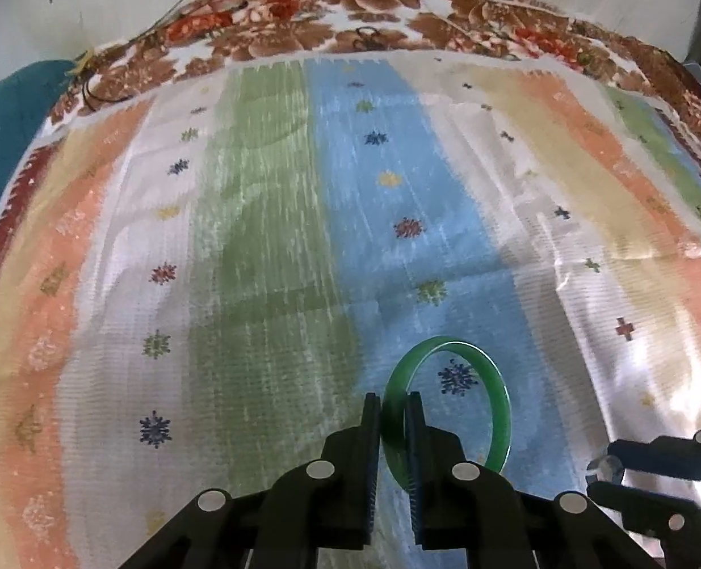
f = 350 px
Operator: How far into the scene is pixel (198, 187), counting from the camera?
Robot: Roughly 28.2 centimeters from the viewpoint.
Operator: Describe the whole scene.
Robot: A black gripper holds a shiny green ring, which looks like a bangle, above a cloth with wide stripes in green, blue, white, orange and yellow. Small star-like and cross-shaped motifs are scattered over the stripes. Behind it is a fabric with a brown and red floral pattern, with a bit of teal at the left edge.
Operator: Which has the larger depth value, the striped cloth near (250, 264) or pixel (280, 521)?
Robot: The more distant is the striped cloth near (250, 264).
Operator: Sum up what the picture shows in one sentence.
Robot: A black gripper is holding a green ring-shaped object over a colourful striped cloth, with floral fabric behind it.
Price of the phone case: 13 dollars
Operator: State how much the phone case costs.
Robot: The phone case costs 13 dollars.
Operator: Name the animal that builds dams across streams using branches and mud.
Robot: The beaver builds dams from branches and mud.
